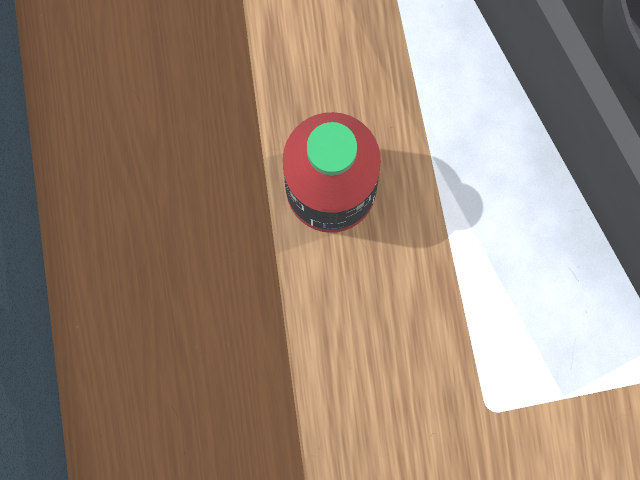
So how far away from us is the bottle at pixel x=331, y=171 in this picture, in m?
approx. 1.17 meters
So how far away from us is the point at x=296, y=161 in this picture, in m?
approx. 1.20 meters
So how far away from us is the point at x=614, y=87 in this picture, in m?
approx. 1.33 meters
So how far away from us is the point at x=117, y=251 in this picture, in m?
approx. 2.06 meters
So how far away from us is the point at x=250, y=133 in this picture, in m?
approx. 2.08 meters
So how far away from us is the point at x=492, y=22 in this picture, in m?
approx. 1.32 meters
What is the depth value of the point at x=357, y=161, in m?
approx. 1.19 meters
How far away does the point at x=580, y=105 sit from the point where this was shot, in m?
approx. 1.19 meters
